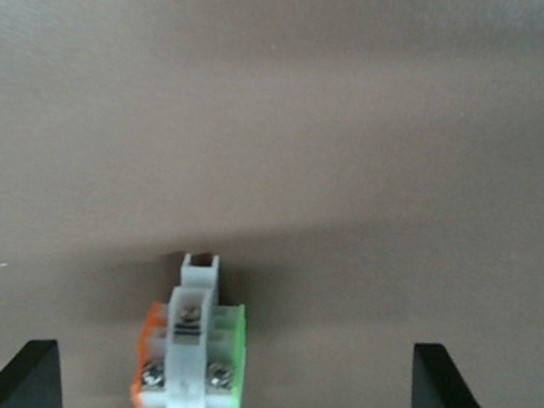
- Is it the red button at (184,368) or the spot at (74,385) that's farther from the camera?
(a) the red button at (184,368)
(b) the spot at (74,385)
- (b) the spot at (74,385)
- What distance is the spot at (277,129) from the camera at?
(a) 18.6 cm
(b) 39.6 cm
(c) 8.7 cm
- (a) 18.6 cm
- is the spot at (147,180) closer than 30 cm to the camera
(a) No
(b) Yes
- (b) Yes
- Tell me the distance from the camera to the spot at (181,201).
(a) 19.2 cm
(b) 5.2 cm
(c) 10.0 cm
- (a) 19.2 cm
- How far is the spot at (510,164) from where the picture was taken?
(a) 29.6 cm
(b) 19.4 cm
(c) 8.3 cm
(d) 12.7 cm
- (b) 19.4 cm
